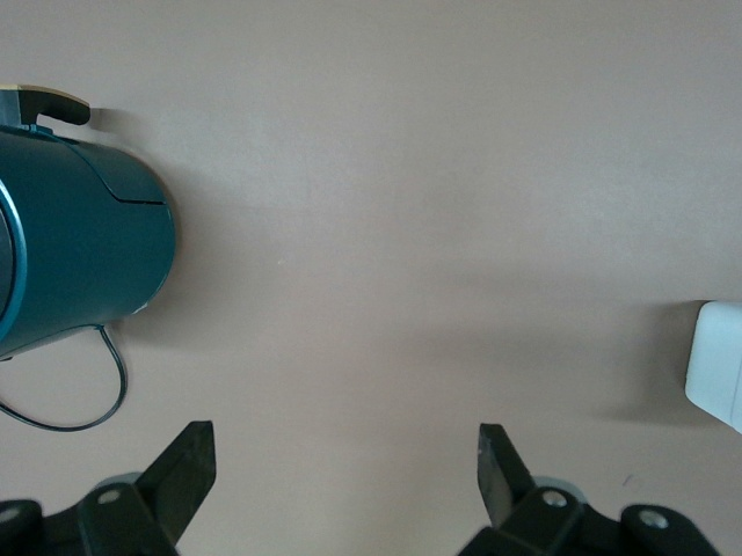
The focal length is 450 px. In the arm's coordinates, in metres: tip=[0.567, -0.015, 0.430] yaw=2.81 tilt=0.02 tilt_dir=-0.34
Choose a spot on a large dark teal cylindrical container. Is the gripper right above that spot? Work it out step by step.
Large dark teal cylindrical container: at (86, 219)
Where the gripper would land: (372, 300)
Gap right in the image ≈ -0.259 m
Gap up in the image ≈ 0.105 m
Image right, in the arm's axes = (cos(yaw), sin(yaw)) = (cos(2.81), sin(2.81)) = (-0.946, 0.326)
Image up, in the arm's axes = (-sin(yaw), cos(yaw)) = (-0.326, -0.946)
Move = gap right · image right + gap up · image up = -0.259 · (-0.946, 0.326) + 0.105 · (-0.326, -0.946) = (0.211, -0.184) m
New position = tip + move = (0.567, -0.015) + (0.211, -0.184) = (0.778, -0.199) m
Length of the move = √(0.211² + (-0.184)²) = 0.280 m
Lined up (within 0.02 m)? 0.280 ≥ 0.02, so no
